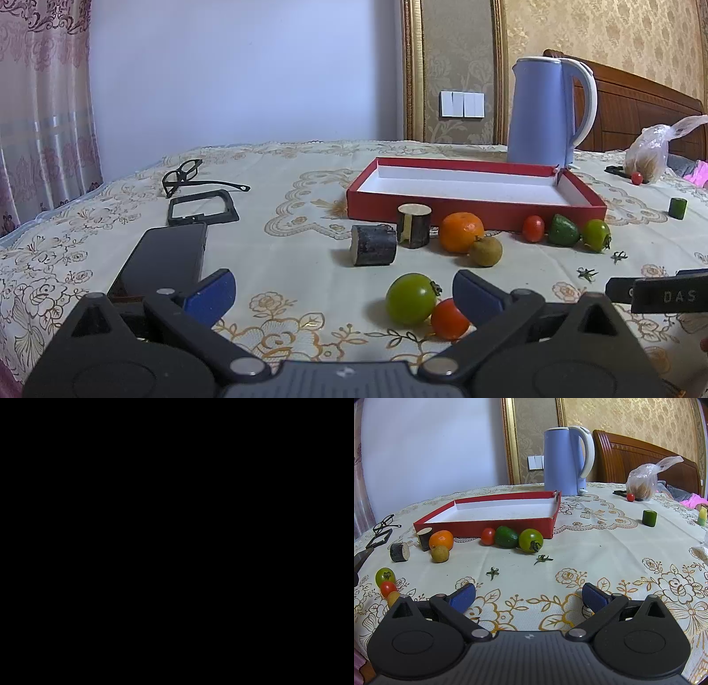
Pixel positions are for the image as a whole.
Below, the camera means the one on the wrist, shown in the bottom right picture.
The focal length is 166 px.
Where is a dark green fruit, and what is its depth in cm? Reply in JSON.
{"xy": [507, 537], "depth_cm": 23.9}
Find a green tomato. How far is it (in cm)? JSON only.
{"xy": [530, 540], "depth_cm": 21.8}
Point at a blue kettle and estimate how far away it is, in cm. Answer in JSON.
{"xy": [567, 462], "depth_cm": 45.3}
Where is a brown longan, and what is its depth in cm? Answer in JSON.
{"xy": [440, 554], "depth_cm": 21.9}
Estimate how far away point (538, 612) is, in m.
0.14
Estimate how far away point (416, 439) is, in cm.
78.1
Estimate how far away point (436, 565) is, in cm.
22.3
